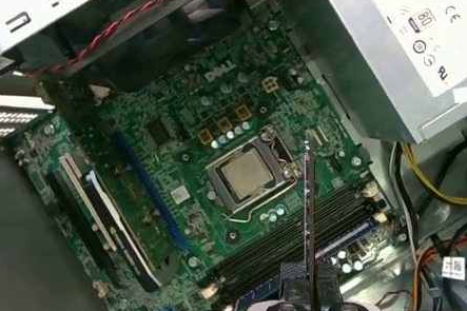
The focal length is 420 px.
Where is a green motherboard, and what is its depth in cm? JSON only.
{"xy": [193, 154], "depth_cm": 34.3}
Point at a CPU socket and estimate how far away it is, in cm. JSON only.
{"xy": [247, 175], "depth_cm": 33.8}
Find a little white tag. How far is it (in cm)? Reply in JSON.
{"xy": [452, 265], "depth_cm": 26.6}
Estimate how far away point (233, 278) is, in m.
0.34
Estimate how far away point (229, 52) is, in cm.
34.6
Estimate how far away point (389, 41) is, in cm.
20.5
